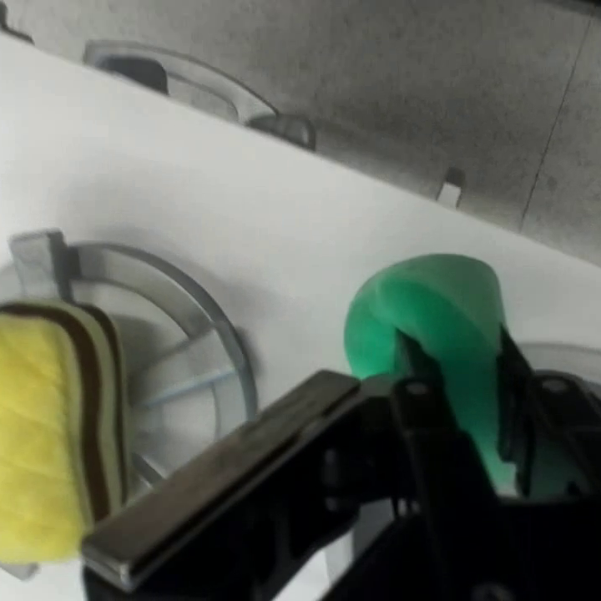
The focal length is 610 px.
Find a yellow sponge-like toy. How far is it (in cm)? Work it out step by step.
Position in the image: (35, 356)
Endpoints: (28, 301), (52, 560)
Span in pixels = √((52 − 28)² + (560 − 301)²) = 260 px
Physical span ≈ 8.4 cm
Distance from the camera = focal length × physical span ÷ span in pixels = 610 × 8.4 ÷ 260 = 19.7 cm
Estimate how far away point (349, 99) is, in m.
0.65
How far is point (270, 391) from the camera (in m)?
0.24
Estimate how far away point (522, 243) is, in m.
0.22
